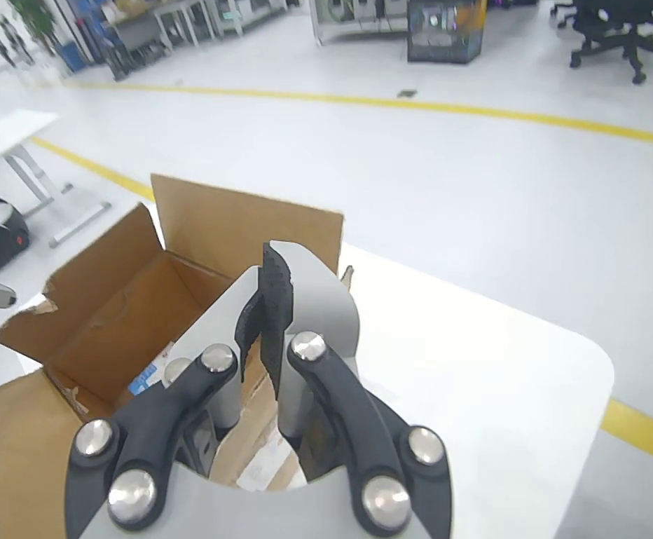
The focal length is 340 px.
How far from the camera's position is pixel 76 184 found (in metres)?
2.345

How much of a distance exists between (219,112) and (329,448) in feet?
10.384

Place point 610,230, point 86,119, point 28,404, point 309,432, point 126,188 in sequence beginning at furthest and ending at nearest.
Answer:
point 86,119, point 126,188, point 610,230, point 28,404, point 309,432

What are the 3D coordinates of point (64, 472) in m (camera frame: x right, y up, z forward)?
(-0.245, -0.194, 0.269)

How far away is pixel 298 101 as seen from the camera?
2.621 meters

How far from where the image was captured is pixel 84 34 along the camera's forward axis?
14.360 feet

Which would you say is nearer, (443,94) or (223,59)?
(443,94)

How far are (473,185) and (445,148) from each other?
1.151 feet

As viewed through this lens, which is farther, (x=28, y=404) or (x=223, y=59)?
(x=223, y=59)

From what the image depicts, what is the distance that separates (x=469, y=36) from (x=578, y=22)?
0.642m

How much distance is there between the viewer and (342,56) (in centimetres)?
312.0

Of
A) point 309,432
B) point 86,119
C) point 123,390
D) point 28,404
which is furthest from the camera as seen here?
point 86,119

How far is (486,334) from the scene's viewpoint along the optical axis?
50.4 cm

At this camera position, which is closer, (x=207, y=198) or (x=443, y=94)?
(x=207, y=198)

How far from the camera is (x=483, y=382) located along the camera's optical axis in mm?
461

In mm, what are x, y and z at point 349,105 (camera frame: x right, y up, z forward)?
(147, 1161, 2426)

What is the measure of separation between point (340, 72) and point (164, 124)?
1.627 m

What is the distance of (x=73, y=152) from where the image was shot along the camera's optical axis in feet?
9.187

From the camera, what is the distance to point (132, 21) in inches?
165.38

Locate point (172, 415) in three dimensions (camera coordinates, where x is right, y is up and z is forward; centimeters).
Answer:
(-3.3, -3.2, 6.7)

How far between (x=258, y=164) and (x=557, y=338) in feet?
6.355

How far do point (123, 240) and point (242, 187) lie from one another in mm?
1633

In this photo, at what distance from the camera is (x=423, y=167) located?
1.824m
